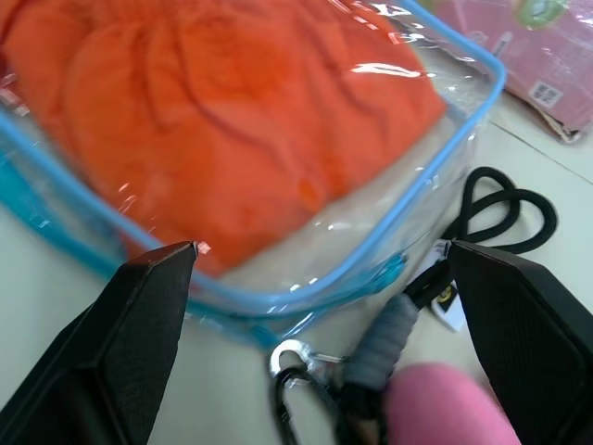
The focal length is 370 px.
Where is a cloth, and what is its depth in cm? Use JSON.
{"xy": [219, 120], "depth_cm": 15.0}
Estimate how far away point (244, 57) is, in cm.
16.9
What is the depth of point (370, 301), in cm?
15.4
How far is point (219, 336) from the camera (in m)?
0.143
